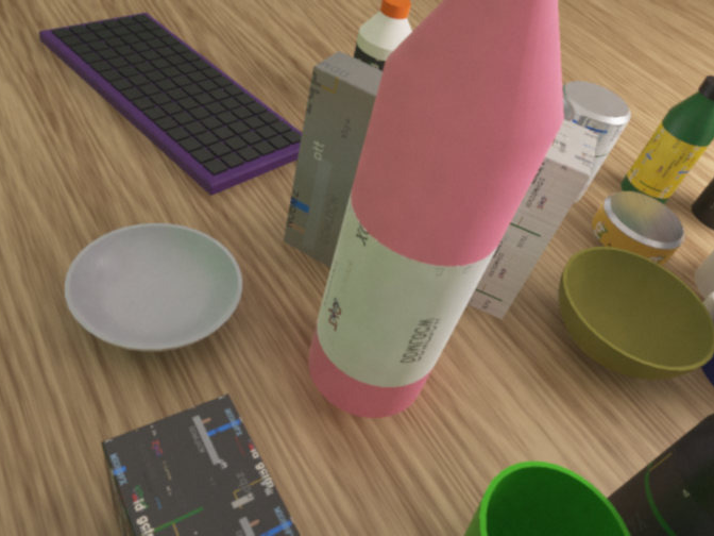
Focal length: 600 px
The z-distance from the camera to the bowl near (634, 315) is 0.536 meters.
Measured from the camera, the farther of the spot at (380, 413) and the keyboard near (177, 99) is the keyboard near (177, 99).
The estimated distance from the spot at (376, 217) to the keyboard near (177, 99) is 0.383 meters.
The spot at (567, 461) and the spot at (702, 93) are 0.411 meters apart.
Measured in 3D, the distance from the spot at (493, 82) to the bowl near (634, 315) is 0.369 meters.
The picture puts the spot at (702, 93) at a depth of 0.602 meters.
